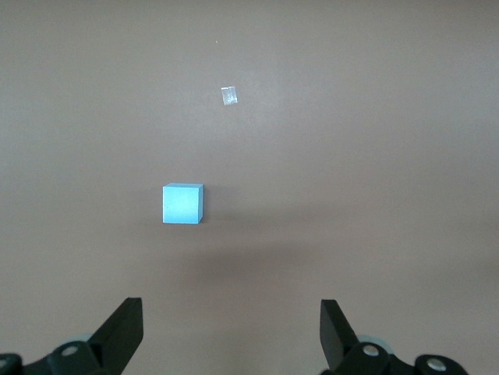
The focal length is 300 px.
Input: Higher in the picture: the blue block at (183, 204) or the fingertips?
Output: The blue block at (183, 204) is higher in the picture.
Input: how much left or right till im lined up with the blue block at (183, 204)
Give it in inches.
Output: Estimate: 4.0 inches to the left.
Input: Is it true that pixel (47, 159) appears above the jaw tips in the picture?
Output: Yes.
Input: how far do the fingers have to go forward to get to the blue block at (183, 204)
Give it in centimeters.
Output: About 33.3 centimeters, forward only.
